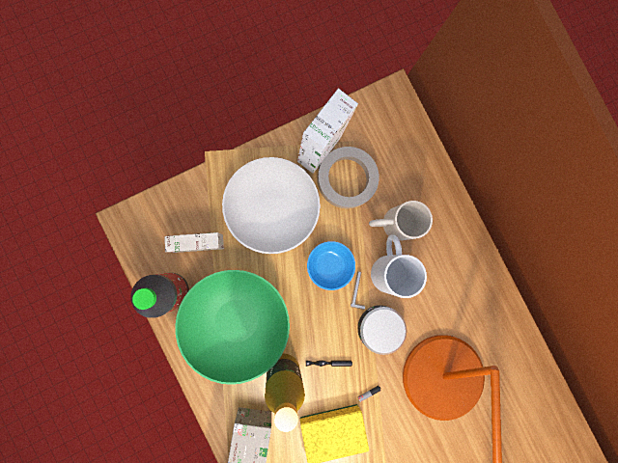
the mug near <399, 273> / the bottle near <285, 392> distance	12.6 inches
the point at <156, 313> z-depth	24.7 inches
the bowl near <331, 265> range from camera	30.1 inches
